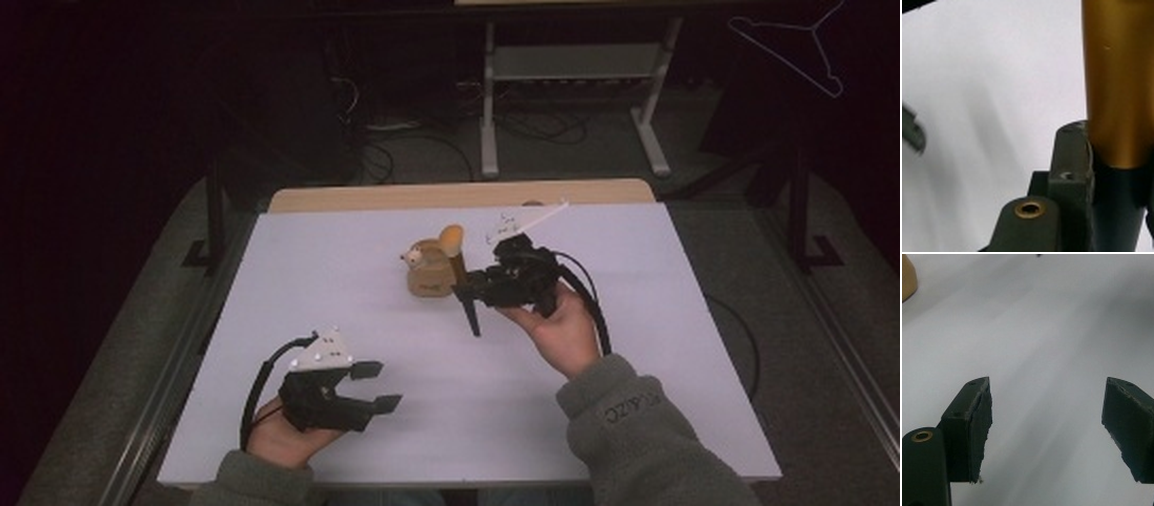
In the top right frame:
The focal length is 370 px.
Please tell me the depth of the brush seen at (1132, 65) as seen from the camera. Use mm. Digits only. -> 68
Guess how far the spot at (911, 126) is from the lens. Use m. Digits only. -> 0.228
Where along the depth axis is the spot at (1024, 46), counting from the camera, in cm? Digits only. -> 37.9
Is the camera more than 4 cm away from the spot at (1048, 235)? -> yep
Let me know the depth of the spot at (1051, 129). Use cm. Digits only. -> 30.9
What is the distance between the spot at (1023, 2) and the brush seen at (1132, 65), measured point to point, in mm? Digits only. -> 380
